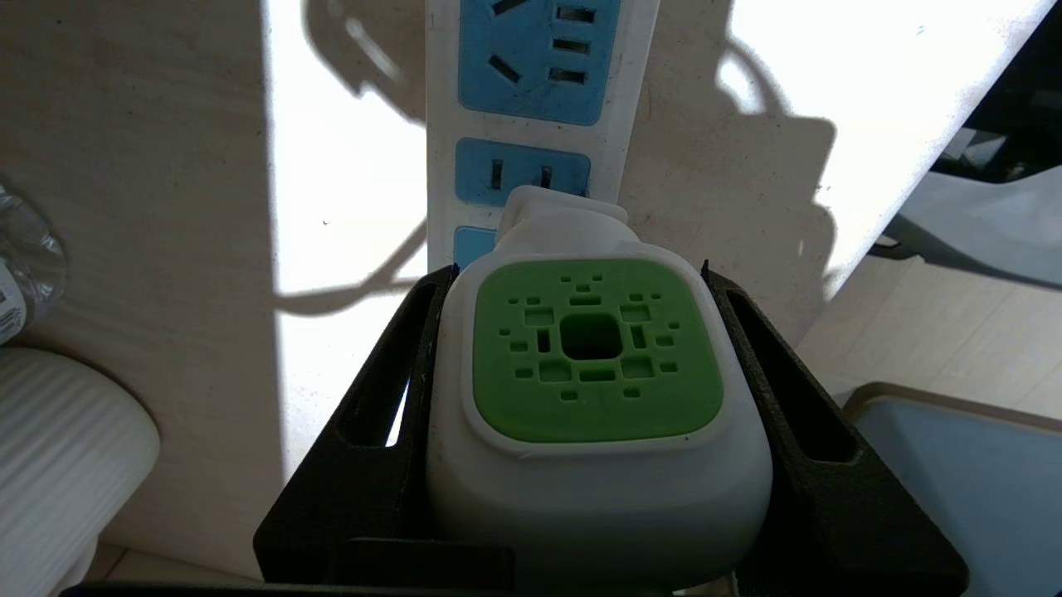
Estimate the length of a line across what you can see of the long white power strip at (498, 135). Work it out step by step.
True span ≈ 5.5 cm
Endpoints: (427, 135), (630, 135)
Span in pixels = 630 − 427 = 203 px
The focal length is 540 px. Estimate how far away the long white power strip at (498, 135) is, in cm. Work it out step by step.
Depth = focal length × true span ÷ span in pixels = 540 × 5.5 ÷ 203 = 14.6 cm
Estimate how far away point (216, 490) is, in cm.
30.6
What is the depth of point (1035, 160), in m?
0.590
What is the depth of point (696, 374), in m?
0.078
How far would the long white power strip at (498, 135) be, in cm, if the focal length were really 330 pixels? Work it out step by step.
Depth = focal length × true span ÷ span in pixels = 330 × 5.5 ÷ 203 = 8.9 cm
